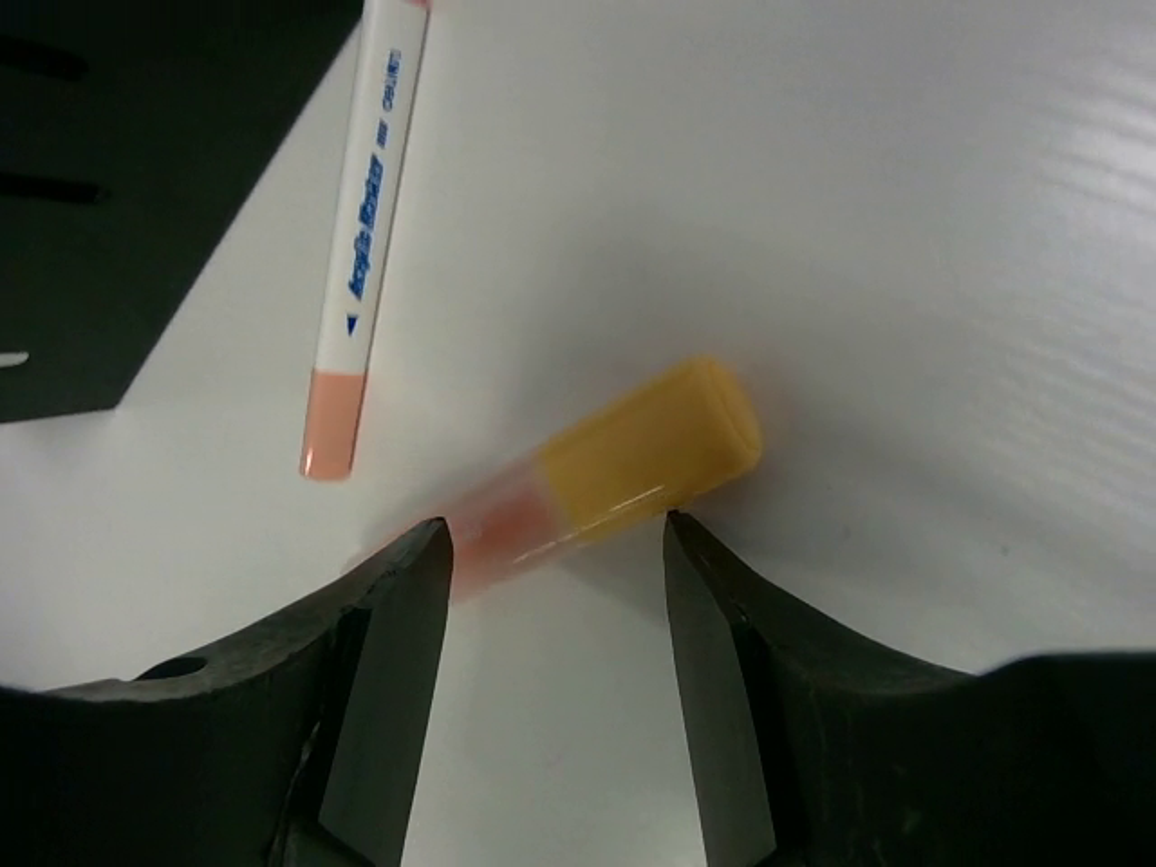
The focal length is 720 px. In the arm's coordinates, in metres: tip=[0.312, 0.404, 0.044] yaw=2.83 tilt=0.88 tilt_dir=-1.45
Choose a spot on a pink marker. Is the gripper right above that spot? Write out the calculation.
Pink marker: pixel (391, 46)
Where the gripper would land: (568, 525)
Offset right in the image ≈ -0.041 m
Offset up in the image ≈ 0.107 m
Image right, in the arm's axes = (cos(yaw), sin(yaw)) = (cos(2.83), sin(2.83)) = (-0.952, 0.307)
Image up, in the arm's axes = (-sin(yaw), cos(yaw)) = (-0.307, -0.952)
Move = offset right · image right + offset up · image up = -0.041 · (-0.952, 0.307) + 0.107 · (-0.307, -0.952) = (0.006, -0.114) m
Target = tip + move = (0.312, 0.404) + (0.006, -0.114) = (0.318, 0.290) m
Length of the move = √(0.006² + (-0.114)²) = 0.114 m
Lined up (within 0.02 m)? 0.114 ≥ 0.02, so no
